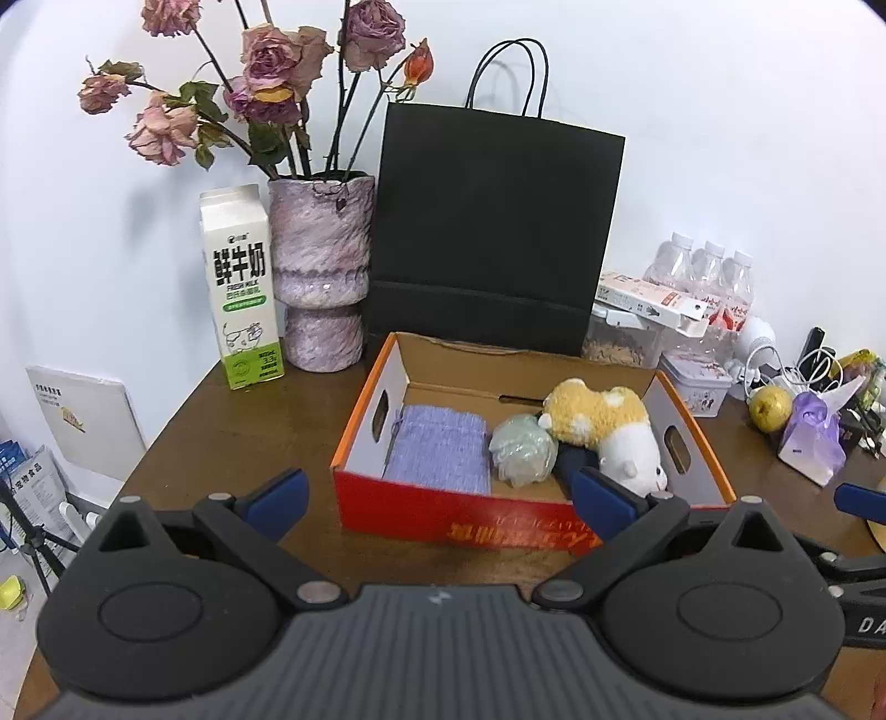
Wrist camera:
Input: In normalised coordinates running from -1 at the left edge to +1 at the right edge, is the yellow-and-white plush toy's horizontal coordinate positive or negative?
Output: Positive.
Input: When the purple knitted pouch is pulled away from the yellow-and-white plush toy, which side of the purple knitted pouch goes last, left or right?
Output: Right.
